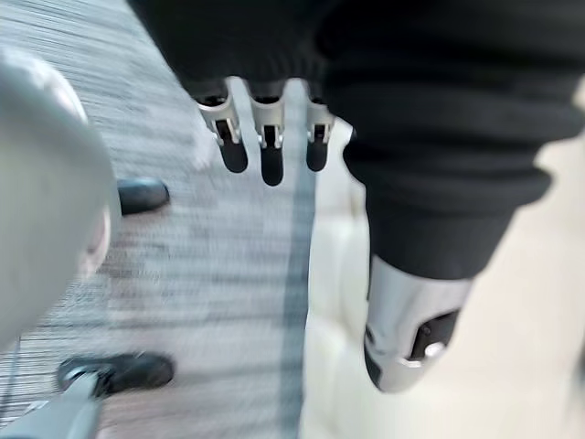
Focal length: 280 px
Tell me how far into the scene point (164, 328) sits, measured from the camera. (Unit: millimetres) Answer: 541 mm
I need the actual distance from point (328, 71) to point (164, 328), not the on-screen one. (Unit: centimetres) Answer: 59.9 cm
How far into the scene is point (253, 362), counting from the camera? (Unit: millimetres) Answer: 599 mm
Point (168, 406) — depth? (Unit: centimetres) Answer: 54.1 cm
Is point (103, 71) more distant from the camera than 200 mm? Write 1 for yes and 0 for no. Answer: 1
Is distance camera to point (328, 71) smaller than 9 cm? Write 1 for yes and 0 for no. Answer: 1
